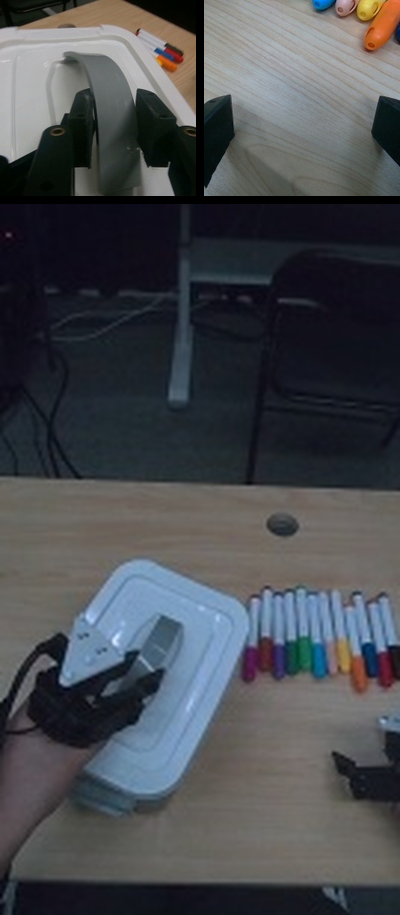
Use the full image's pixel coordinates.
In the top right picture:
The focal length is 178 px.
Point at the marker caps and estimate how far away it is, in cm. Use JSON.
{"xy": [382, 24], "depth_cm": 12.0}
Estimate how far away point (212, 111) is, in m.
0.071
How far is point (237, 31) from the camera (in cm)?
14.0
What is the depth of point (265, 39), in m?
0.135
